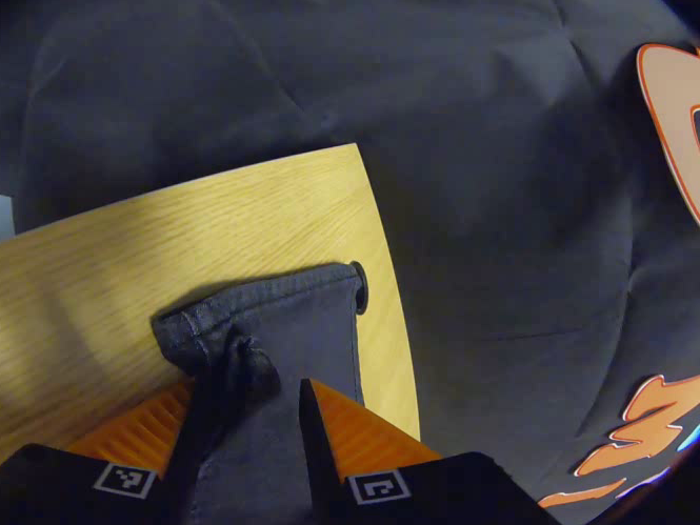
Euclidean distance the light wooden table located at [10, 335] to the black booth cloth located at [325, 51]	47.1 centimetres
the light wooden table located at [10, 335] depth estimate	6.4 centimetres
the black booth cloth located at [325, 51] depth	36.8 centimetres
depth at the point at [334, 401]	12.7 centimetres
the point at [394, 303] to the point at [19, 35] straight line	72.0 centimetres
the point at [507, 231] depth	42.7 centimetres
